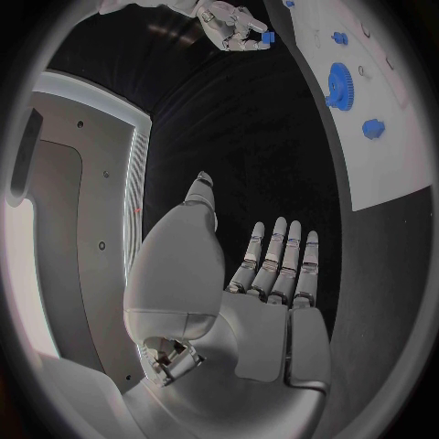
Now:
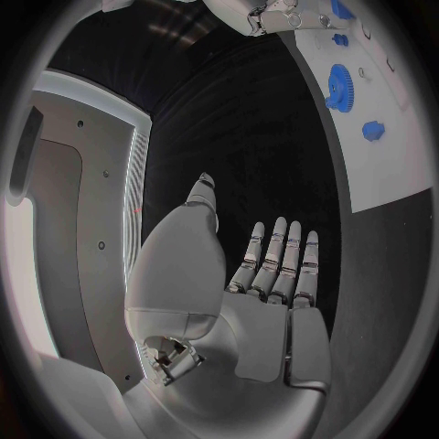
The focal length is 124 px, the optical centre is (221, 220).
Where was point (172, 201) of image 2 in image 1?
[172, 201]
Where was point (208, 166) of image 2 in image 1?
[208, 166]
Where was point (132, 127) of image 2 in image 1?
[132, 127]
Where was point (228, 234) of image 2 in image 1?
[228, 234]
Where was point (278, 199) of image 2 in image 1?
[278, 199]
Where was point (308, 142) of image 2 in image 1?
[308, 140]
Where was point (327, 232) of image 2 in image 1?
[328, 232]
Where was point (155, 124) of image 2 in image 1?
[155, 124]
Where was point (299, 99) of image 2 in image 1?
[299, 97]
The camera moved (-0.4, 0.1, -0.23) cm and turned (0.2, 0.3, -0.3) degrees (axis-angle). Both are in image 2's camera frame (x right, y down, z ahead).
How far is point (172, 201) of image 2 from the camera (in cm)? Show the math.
In image 1: (172, 201)
Lens distortion: small
With the camera's turn undone = (172, 201) rotated by (-0.2, -0.3, 0.3) degrees = (171, 201)
Shift in x = 171 - 172 = -1 px, too small to triangulate
Estimated depth ≈ 96.0 cm
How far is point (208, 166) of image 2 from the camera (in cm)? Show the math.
In image 1: (208, 166)
Lens distortion: too large to triangulate
Estimated depth ≈ 77.1 cm
